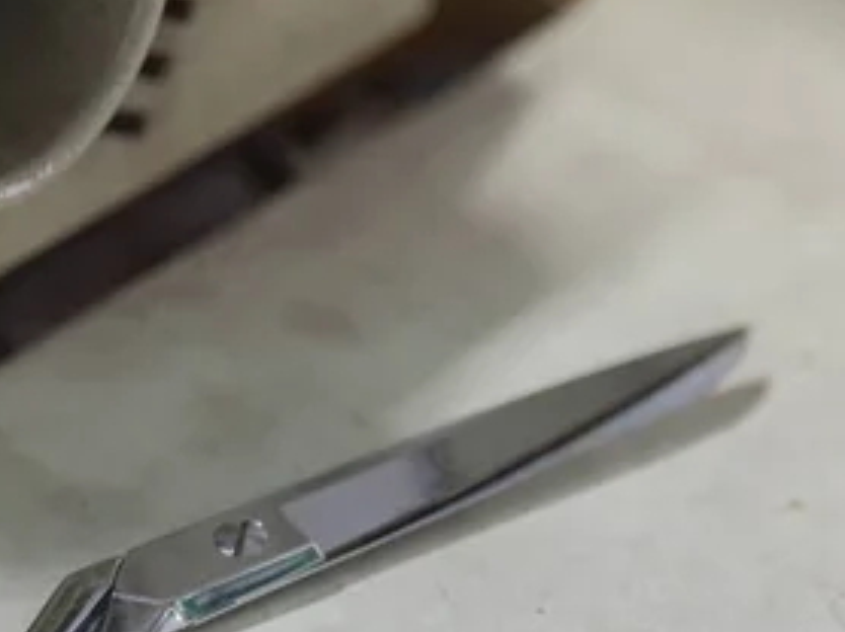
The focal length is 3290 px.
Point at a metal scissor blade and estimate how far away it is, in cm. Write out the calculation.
Position in the image: (500, 448)
Endpoints: (299, 527), (743, 344)
Span in pixels = √((743 − 299)² + (527 − 344)²) = 480 px
Actual span ≈ 8.3 cm
Depth = focal length × actual span ÷ span in pixels = 3290 × 8.3 ÷ 480 = 56.9 cm
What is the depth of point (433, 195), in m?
0.662
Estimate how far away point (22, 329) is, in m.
0.622
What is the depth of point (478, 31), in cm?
73.1
